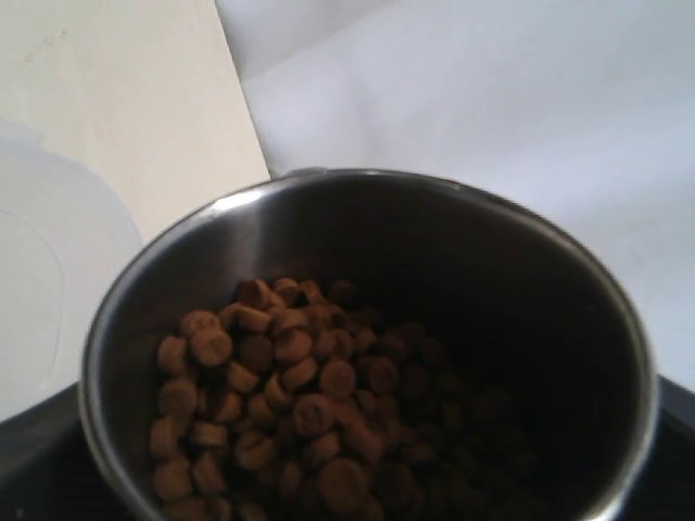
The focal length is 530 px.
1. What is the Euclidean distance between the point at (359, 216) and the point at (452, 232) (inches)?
0.8
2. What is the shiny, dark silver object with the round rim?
It is a metal container, like a cup or bowl.
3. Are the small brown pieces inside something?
Yes, they are inside a round metal container.
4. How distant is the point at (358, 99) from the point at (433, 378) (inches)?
14.5
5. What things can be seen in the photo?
A shiny metal container holding brown pellets, part of a translucent whitish object, a pale wooden-looking surface and a white surface are in view.
